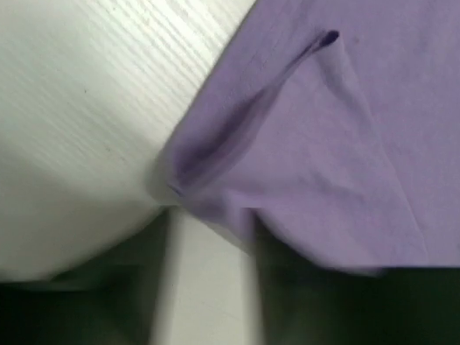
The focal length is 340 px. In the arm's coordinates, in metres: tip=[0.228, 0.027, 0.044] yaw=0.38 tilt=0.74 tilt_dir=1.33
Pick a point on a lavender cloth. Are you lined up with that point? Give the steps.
Lavender cloth: at (363, 139)
Going straight down, the gripper lands at: (190, 198)
Offset right in the picture ~ 0.126 m
Offset up in the picture ~ 0.015 m
Picture right, in the arm's axes = (cos(yaw), sin(yaw)) = (cos(0.38), sin(0.38)) = (0.929, 0.371)
Picture up, in the arm's axes = (-sin(yaw), cos(yaw)) = (-0.371, 0.929)
Move = offset right * picture right + offset up * picture up = 0.126 * (0.929, 0.371) + 0.015 * (-0.371, 0.929) = (0.111, 0.061) m
Goal = tip + move = (0.228, 0.027) + (0.111, 0.061) = (0.339, 0.088) m
Distance to move = sqrt(0.111**2 + 0.061**2) = 0.127 m
Lined up (within 0.02 m)? 0.127 >= 0.02, so no
